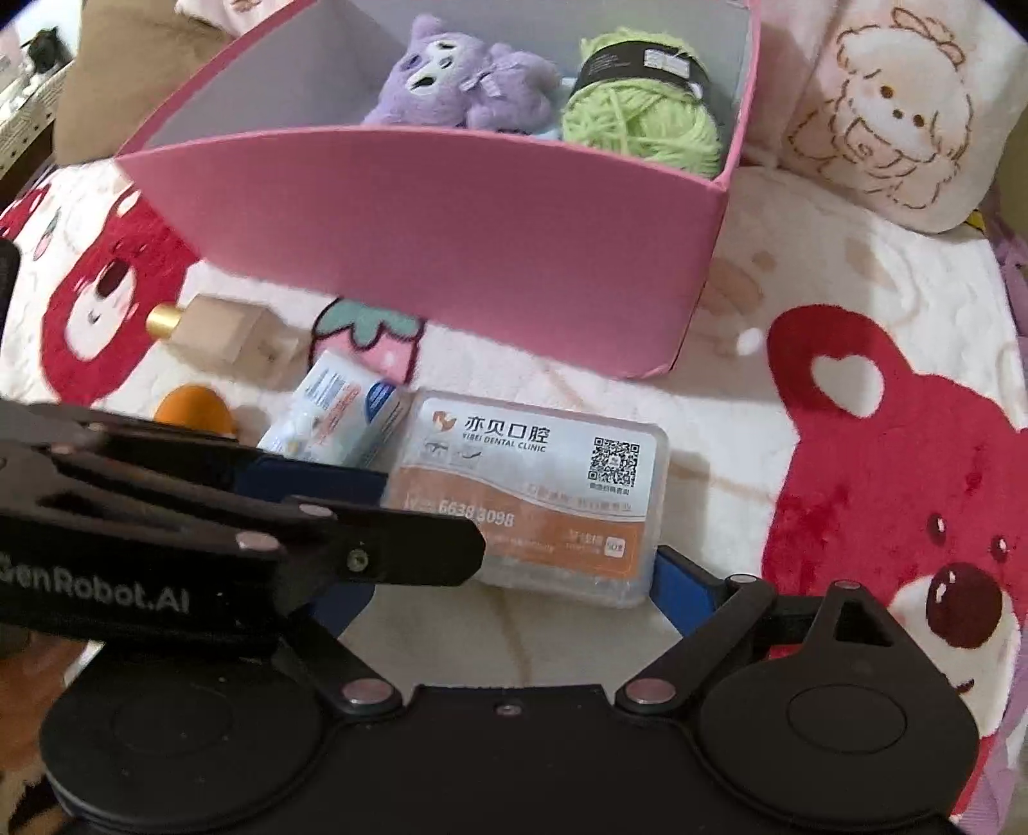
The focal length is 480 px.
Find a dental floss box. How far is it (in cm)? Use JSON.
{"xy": [534, 501], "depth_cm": 13.2}
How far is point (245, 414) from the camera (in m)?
0.210
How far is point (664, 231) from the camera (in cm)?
10.2
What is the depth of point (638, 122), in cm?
15.7
